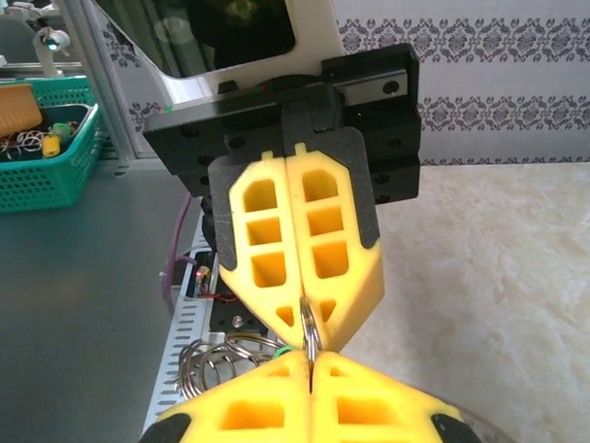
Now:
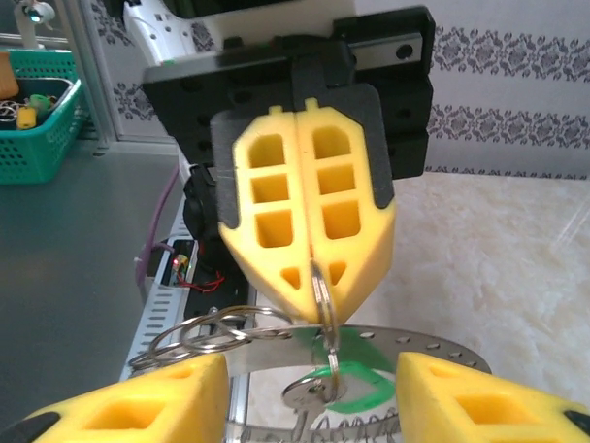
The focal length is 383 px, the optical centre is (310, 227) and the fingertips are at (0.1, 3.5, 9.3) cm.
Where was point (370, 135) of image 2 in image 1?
[355, 177]
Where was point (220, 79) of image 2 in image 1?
[216, 124]
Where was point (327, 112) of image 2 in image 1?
[315, 156]
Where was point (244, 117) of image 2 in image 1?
[238, 163]
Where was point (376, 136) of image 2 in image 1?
[362, 178]
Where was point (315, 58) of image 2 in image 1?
[303, 104]
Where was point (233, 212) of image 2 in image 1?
[230, 254]
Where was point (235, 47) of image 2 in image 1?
[229, 91]
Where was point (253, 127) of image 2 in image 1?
[247, 173]
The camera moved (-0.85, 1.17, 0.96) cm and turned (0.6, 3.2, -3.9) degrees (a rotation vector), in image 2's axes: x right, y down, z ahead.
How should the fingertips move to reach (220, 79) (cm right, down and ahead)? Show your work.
Match in image 1: (216, 124)
Lens distortion: small
With the camera's turn undone = (216, 124) rotated by (-0.6, -3.2, 3.9) degrees = (201, 120)
Disparity in y = 120 - 79 = 41 px
Pixels from centre = 120 - 227 = -107 px
Depth = (focal length · move down - pixels from centre · move ahead) / disparity = (383 · 1.17 - (-107) · 0.96) / 41 = (448.11 - (-102.72)) / 41 = 550.83 / 41 = 13.4 cm
Right of the camera = (x - centre x) · depth / focal length = (220 - 310) · 13.4 / 383 = -3.1 cm
Down from the camera = (y - centre y) · depth / focal length = (79 - 227) · 13.4 / 383 = -5.2 cm
Offset = (right, down, depth) - fingertips = (-3.1, -5.2, 13.4) - (0.1, 3.5, 9.3) = (-3.2, -8.7, 4.1) cm
Between the fingers? no
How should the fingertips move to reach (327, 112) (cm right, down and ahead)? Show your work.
Match in image 1: (315, 156)
Lens distortion: small
With the camera's turn undone = (315, 156) rotated by (-0.6, -3.2, 3.9) degrees = (298, 160)
Disparity in y = 160 - 112 = 48 px
Pixels from centre = 160 - 227 = -67 px
Depth = (focal length · move down - pixels from centre · move ahead) / disparity = (383 · 1.17 - (-67) · 0.96) / 48 = (448.11 - (-64.32)) / 48 = 512.43 / 48 = 10.7 cm
Right of the camera = (x - centre x) · depth / focal length = (327 - 310) · 10.7 / 383 = 0.5 cm
Down from the camera = (y - centre y) · depth / focal length = (112 - 227) · 10.7 / 383 = -3.2 cm
Offset = (right, down, depth) - fingertips = (0.5, -3.2, 10.7) - (0.1, 3.5, 9.3) = (0.4, -6.7, 1.4) cm
Between the fingers? no
